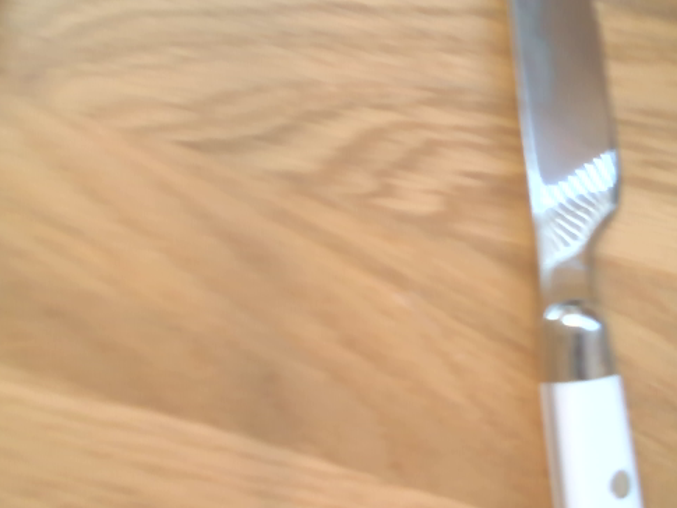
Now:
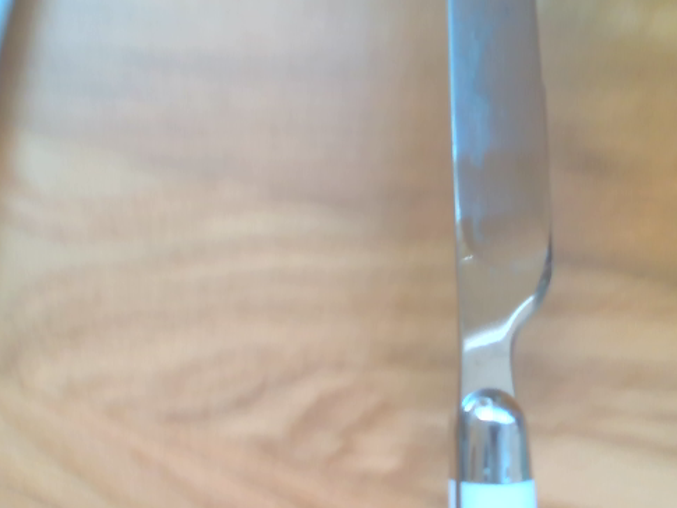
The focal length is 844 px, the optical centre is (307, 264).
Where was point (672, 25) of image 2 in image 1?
out of view
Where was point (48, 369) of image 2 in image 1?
[68, 93]
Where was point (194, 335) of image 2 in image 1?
[224, 66]
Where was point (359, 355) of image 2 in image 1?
[399, 96]
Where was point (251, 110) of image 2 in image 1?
out of view
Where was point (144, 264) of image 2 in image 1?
out of view
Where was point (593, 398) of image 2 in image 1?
[646, 153]
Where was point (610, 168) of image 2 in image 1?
out of view
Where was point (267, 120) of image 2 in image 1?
out of view
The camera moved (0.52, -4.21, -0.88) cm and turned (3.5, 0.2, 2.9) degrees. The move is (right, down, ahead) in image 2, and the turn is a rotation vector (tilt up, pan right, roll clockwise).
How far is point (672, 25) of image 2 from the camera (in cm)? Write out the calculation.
Same point in image 1: out of view, so can't triangulate
Depth ≈ 17.8 cm
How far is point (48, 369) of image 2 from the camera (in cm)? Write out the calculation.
Same point in image 1: (68, 93)
Lens distortion: small
Corrected for the turn = (68, 93) rotated by (-3.5, -0.2, -2.9) degrees = (60, 158)
Shift in y = 158 - 369 = -211 px
Pixels from centre = 158 - 264 = -106 px
Depth = (focal length · move down - pixels from centre · move ahead) / shift = (844 · (-4.21) - (-106) · (-0.88)) / (-211) = (-3553.24 - 93.28) / (-211) = -3646.52 / (-211) = 17.3 cm
